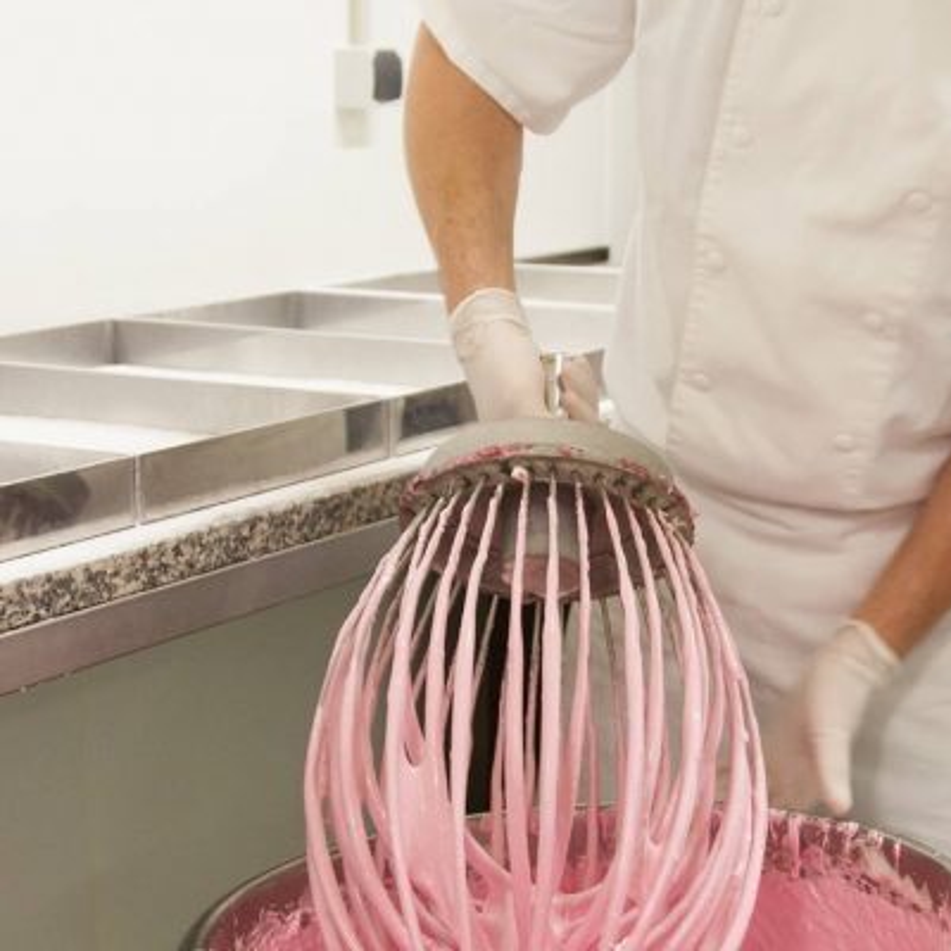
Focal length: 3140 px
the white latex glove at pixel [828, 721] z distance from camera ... 3.44 metres.
